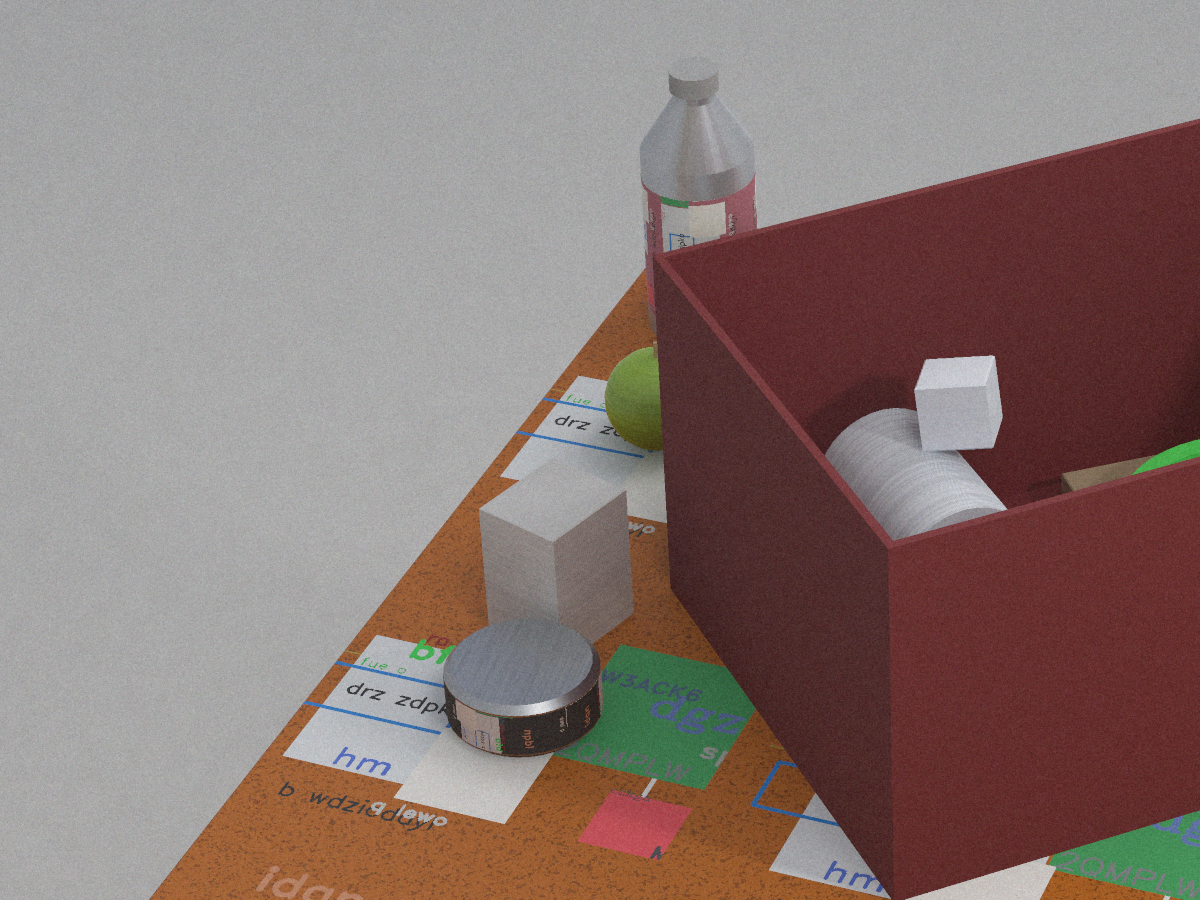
Question: What is the distance between the camera and the cube seen at (x=958, y=403)? Report lengths in m.
Answer: 2.17 meters.

Question: Determine the additional camera distance of the surface at (x=259, y=148) over the block seen at (x=558, y=551). Report lengths in m.
Answer: 2.22 meters.

Question: How much distance separates the camera from the can seen at (x=523, y=688)? Report lengths in m.
Answer: 2.15 meters.

Question: what depth is the surface at (x=662, y=304) at
Report lengths in m.
Answer: 2.16 meters.

Question: Camera distance of the surface at (x=958, y=846)? Report lengths in m.
Answer: 2.04 meters.

Question: camera to the surface at (x=458, y=491) distance pls
Report lengths in m.
Answer: 3.83 meters.

